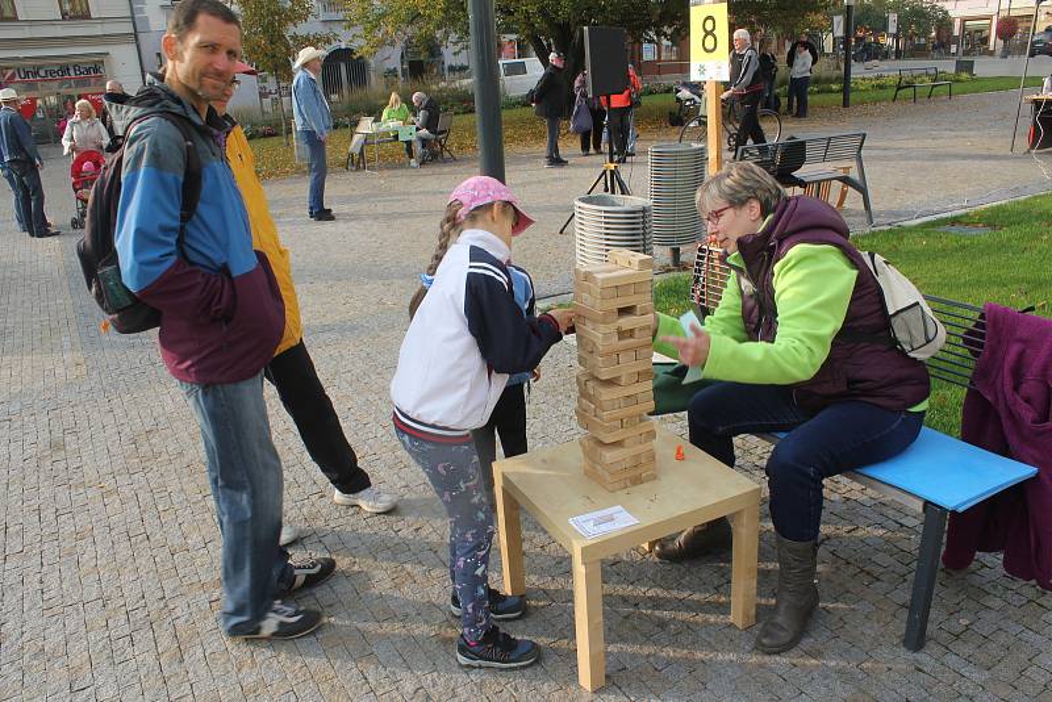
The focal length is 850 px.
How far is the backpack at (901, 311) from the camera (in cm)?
289.1
